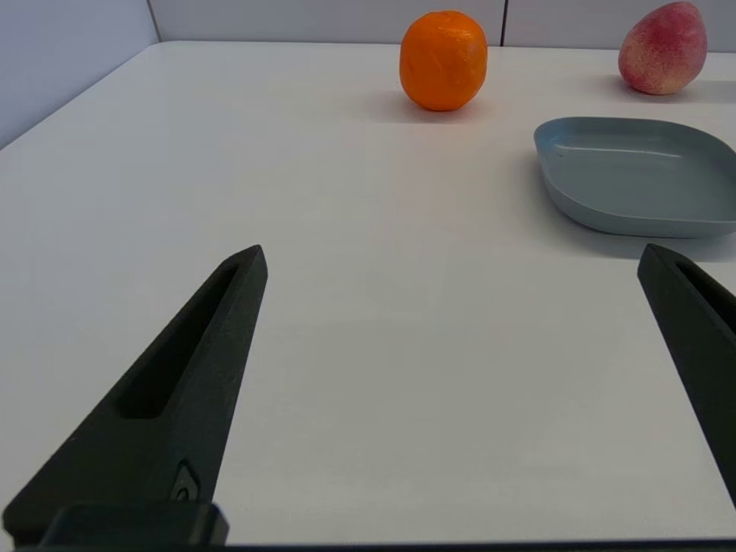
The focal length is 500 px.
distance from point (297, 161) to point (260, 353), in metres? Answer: 0.182
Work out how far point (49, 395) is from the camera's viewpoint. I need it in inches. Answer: 8.7
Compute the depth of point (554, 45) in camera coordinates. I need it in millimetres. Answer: 566
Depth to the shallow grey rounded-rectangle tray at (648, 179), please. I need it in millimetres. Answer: 324
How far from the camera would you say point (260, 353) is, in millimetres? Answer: 231
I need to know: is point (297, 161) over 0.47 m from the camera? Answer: no
